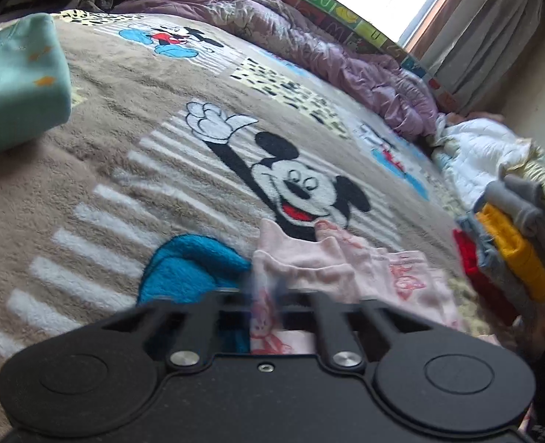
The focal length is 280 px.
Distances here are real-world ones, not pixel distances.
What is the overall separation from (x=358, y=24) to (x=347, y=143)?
1176 millimetres

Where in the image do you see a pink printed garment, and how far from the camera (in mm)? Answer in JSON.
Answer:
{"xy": [353, 272], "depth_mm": 194}

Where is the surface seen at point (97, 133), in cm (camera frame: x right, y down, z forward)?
(-14.0, -7.0, 18.1)

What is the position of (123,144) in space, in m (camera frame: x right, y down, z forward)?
(-0.117, -0.060, 0.189)

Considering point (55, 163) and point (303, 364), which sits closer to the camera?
point (303, 364)

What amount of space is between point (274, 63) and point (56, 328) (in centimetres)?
88.1

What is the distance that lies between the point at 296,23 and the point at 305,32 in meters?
0.073

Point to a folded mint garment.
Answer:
(15,88)

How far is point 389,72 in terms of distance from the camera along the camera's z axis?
120.5cm

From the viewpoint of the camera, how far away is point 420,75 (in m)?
1.303

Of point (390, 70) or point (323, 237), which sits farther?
point (390, 70)

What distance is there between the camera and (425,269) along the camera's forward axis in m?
0.260

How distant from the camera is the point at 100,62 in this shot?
0.861 feet

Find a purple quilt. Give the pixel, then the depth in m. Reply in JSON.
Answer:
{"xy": [339, 51], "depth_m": 1.083}

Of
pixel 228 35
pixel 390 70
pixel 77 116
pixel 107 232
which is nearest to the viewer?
pixel 107 232

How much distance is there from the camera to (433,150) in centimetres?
118.3

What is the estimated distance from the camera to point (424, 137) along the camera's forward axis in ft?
3.905

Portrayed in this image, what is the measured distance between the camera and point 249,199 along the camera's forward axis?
223mm

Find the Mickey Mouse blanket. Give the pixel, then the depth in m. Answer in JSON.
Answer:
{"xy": [155, 125], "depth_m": 0.228}

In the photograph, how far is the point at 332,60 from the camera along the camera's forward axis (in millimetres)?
1035

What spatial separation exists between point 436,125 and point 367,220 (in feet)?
4.054
